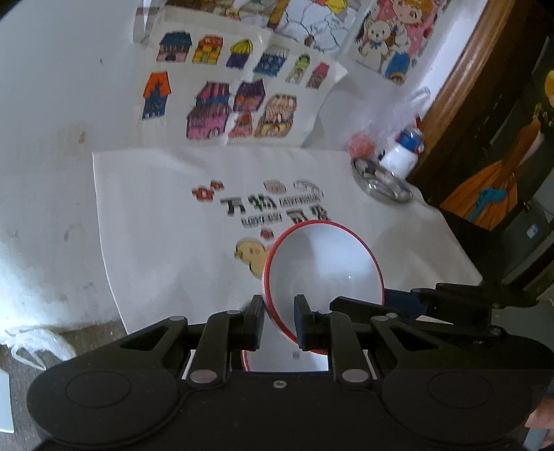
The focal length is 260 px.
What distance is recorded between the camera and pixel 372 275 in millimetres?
175

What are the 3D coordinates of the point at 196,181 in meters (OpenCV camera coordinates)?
(-0.124, -0.087, 0.368)

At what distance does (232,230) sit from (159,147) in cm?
20.9

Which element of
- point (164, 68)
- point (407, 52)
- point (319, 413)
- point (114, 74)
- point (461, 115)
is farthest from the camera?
point (461, 115)

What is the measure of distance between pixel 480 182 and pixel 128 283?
1.233 metres

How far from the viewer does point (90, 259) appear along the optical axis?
480 millimetres

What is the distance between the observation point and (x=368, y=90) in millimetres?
535

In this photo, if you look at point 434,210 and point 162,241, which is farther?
point 434,210

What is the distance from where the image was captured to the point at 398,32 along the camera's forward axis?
0.408 m

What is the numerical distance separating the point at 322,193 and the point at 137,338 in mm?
439

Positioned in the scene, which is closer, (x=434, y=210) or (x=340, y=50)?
(x=340, y=50)

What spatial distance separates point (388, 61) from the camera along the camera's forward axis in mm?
479

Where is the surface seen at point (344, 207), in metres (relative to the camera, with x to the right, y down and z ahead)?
(0.122, -0.058, 0.470)

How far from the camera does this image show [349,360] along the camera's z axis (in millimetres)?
64

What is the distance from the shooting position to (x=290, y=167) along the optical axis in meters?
0.497

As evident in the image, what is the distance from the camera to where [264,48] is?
339 mm

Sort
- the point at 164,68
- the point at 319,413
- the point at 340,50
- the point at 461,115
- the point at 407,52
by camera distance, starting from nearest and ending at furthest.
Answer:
the point at 319,413
the point at 164,68
the point at 340,50
the point at 407,52
the point at 461,115

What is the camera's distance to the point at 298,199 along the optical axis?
0.432m

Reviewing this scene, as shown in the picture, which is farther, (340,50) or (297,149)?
(297,149)

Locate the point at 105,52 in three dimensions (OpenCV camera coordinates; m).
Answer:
(-0.234, -0.250, 0.216)

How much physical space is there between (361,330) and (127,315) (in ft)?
0.682

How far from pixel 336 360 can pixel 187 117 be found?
432mm

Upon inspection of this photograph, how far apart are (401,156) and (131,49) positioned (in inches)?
25.37
